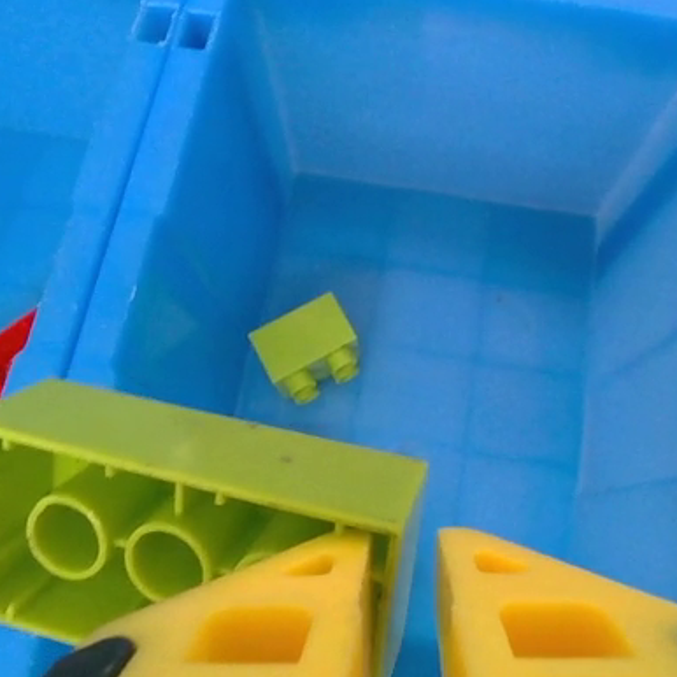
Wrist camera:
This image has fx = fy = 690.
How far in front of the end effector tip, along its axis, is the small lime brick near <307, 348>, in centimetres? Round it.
About 13 centimetres.

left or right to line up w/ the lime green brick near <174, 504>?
Going by the photo, left.

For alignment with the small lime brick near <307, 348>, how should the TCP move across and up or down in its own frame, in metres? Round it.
You'd move 0.03 metres left and 0.04 metres down.

